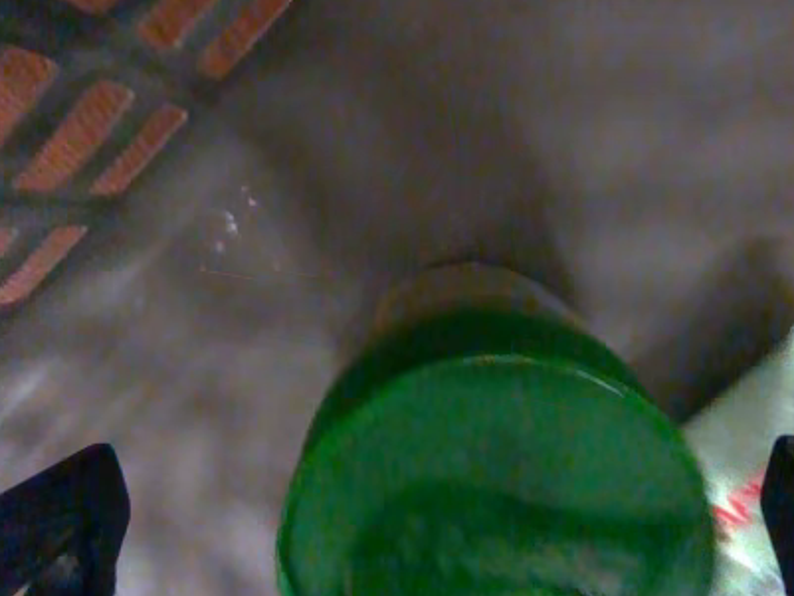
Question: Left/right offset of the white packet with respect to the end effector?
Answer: 0.082 m to the right

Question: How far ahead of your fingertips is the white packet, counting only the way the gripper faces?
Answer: 0.051 m

